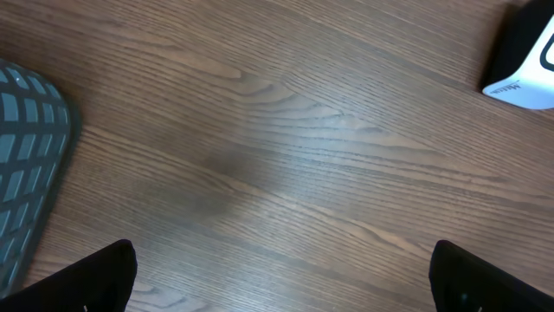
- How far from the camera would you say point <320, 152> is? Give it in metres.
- About 0.348 m.
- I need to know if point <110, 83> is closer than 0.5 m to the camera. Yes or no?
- yes
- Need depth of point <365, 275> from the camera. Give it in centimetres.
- Estimated at 36.5 cm.
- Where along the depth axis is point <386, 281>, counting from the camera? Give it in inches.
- 14.5 in from the camera.
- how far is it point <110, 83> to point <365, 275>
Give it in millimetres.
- Best guess: 393 mm.
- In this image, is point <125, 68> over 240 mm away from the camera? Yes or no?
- yes
